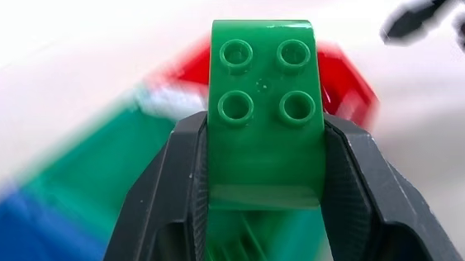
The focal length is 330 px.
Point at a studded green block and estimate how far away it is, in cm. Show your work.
Pixel: (265, 114)
Edges: (266, 21), (266, 209)
Size in pixels = 209 - 21 = 188 px
Real size ≈ 5.5 cm
Distance from the camera = focal length * real size / size in pixels = 330 * 5.5 / 188 = 9.7 cm
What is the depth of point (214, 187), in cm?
8.7
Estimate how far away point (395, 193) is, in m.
0.062
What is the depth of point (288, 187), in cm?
8.5
